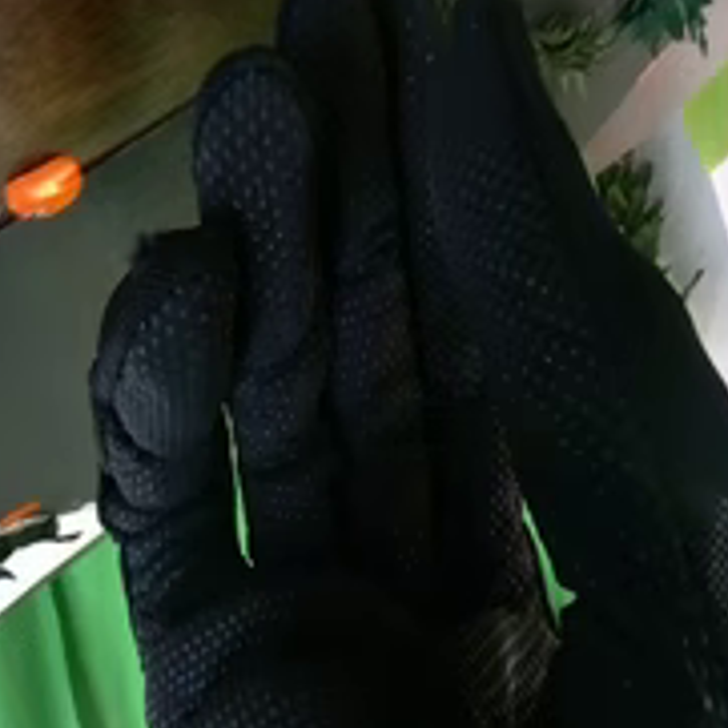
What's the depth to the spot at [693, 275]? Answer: around 257.0 cm
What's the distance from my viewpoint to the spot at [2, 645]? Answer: around 118.7 cm
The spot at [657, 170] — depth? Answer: around 268.1 cm
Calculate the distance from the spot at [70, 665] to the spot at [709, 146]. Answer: around 319.2 cm
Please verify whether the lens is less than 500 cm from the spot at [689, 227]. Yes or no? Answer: yes
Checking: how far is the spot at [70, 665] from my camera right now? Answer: around 122.8 cm
